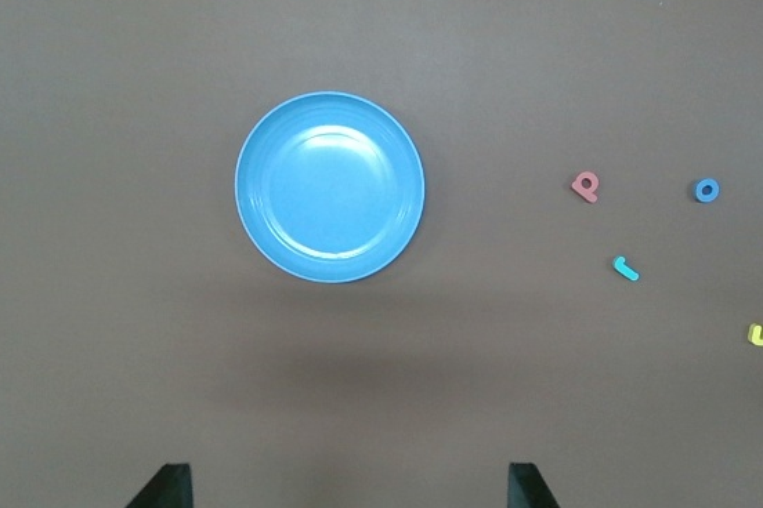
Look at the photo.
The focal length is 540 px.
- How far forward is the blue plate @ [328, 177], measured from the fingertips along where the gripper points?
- 42.3 cm along the approach axis.
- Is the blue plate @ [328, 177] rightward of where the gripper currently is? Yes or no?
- No
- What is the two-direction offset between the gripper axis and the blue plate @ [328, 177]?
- The gripper should go 5.2 cm to the left and 12.8 cm up.
